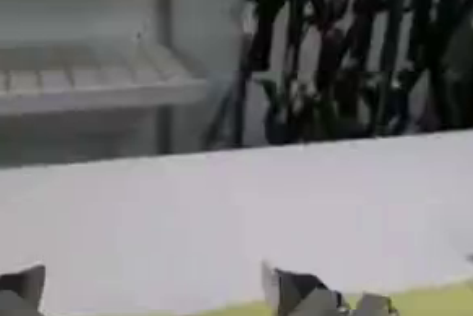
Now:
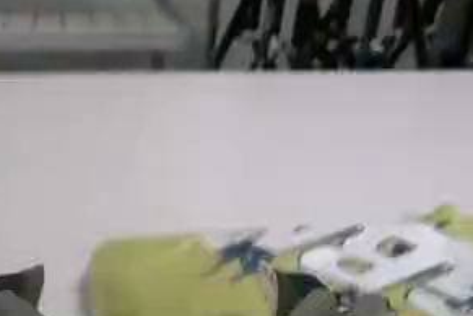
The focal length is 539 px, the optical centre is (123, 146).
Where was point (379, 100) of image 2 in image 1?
out of view
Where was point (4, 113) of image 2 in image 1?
[58, 230]
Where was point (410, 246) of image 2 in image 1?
out of view
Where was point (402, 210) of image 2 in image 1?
out of view
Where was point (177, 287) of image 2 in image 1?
out of view
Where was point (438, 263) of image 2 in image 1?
out of view
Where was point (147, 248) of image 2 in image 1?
out of view
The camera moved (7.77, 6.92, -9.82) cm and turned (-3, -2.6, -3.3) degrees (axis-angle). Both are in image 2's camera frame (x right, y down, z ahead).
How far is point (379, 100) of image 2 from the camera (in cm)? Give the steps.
Match in image 1: out of view, so can't triangulate
Estimated depth ≈ 56.8 cm
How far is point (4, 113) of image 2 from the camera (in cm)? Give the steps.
Match in image 1: (58, 230)
Lens distortion: small
With the camera's turn undone = (58, 230) rotated by (3, 2.6, 3.3) degrees = (79, 198)
Shift in y = 198 - 113 = 85 px
Pixels from centre = 198 - 146 = 52 px
Depth = (focal length × move down - pixels from centre × move ahead) / shift = (539 × 6.92 - 52 × (-9.82)) / 85 = (3729.88 - (-510.64)) / 85 = 4240.52 / 85 = 49.9 cm
